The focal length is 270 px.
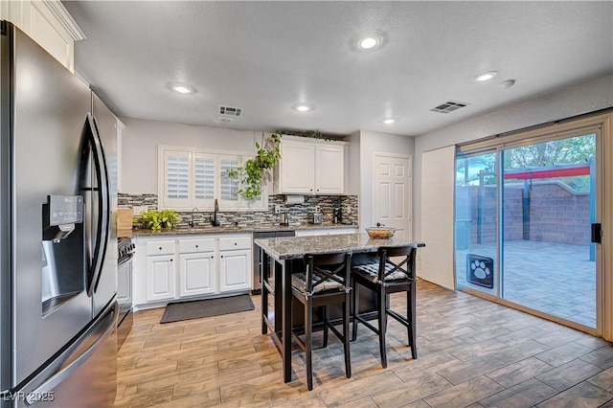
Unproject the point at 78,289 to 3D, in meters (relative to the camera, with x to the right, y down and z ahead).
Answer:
(-0.97, 0.36, 1.14)

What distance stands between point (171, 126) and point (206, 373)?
3.27 metres

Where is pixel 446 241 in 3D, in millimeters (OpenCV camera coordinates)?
(2143, 578, 4094)

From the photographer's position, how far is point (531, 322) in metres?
2.91

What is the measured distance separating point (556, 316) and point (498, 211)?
1.31 metres

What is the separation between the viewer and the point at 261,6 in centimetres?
161

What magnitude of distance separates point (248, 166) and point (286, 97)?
5.01ft

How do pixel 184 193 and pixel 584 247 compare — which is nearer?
pixel 584 247

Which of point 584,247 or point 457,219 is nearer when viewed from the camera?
point 584,247

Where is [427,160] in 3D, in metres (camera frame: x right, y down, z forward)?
(2.00, -0.72, 4.43)

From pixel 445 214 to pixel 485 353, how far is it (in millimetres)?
2213

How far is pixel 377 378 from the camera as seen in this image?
201 cm

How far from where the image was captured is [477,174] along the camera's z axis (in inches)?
152

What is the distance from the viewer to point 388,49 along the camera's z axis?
204 cm

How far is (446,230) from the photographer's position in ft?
13.4

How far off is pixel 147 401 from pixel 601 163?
430 cm

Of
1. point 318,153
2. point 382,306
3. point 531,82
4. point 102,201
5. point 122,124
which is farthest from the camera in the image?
point 318,153

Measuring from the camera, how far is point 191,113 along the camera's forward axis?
11.5 ft

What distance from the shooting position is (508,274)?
11.4ft

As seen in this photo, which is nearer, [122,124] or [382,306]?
[382,306]

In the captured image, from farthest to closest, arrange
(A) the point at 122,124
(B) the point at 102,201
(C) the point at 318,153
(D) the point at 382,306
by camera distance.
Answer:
(C) the point at 318,153 → (A) the point at 122,124 → (D) the point at 382,306 → (B) the point at 102,201

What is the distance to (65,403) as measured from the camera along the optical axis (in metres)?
1.00

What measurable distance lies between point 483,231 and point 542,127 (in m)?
1.48
